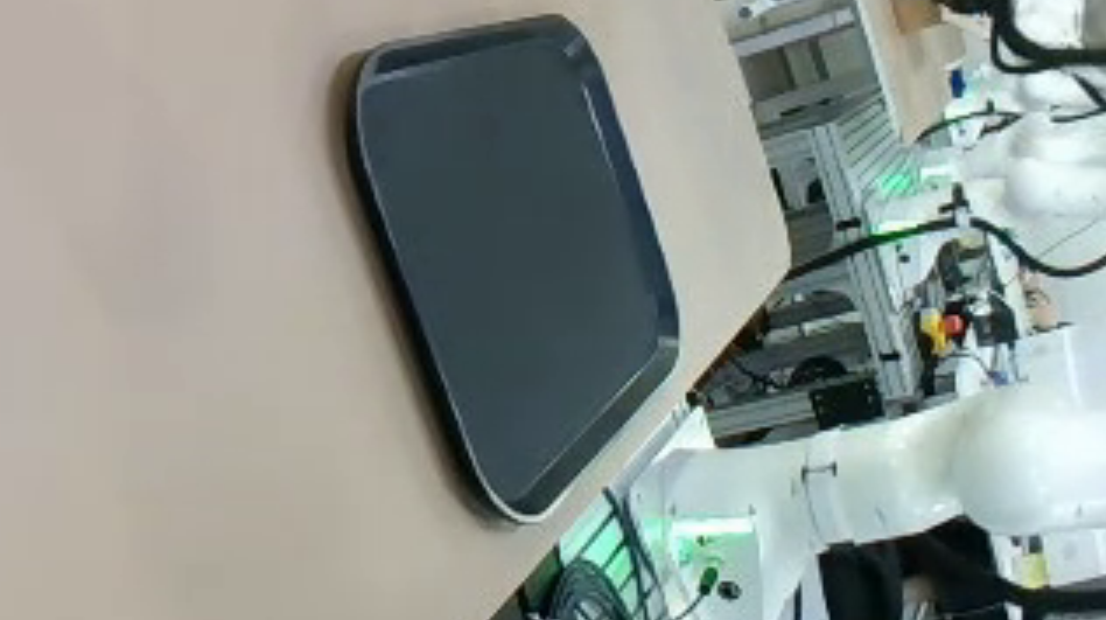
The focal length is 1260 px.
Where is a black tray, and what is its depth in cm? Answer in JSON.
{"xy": [502, 194], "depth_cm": 73.5}
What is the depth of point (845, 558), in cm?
261.0
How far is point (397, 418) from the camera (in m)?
0.597
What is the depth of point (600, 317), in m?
0.820
